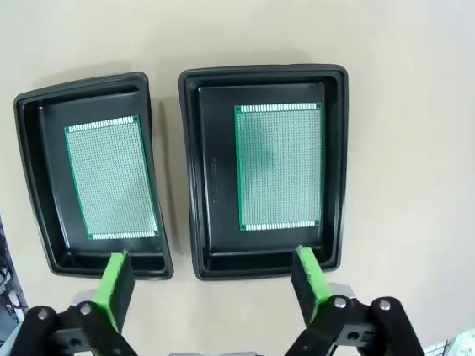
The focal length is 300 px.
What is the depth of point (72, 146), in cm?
27.7
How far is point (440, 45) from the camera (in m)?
0.239
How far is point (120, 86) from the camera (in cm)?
23.8
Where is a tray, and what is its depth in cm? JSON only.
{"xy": [226, 252], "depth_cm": 29.6}
